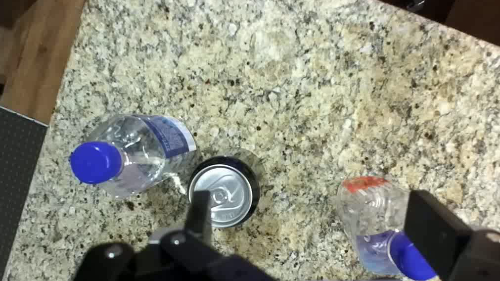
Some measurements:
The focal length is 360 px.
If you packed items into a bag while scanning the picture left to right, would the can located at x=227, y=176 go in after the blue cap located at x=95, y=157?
Yes

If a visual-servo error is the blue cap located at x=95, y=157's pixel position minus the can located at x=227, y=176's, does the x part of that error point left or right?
Left

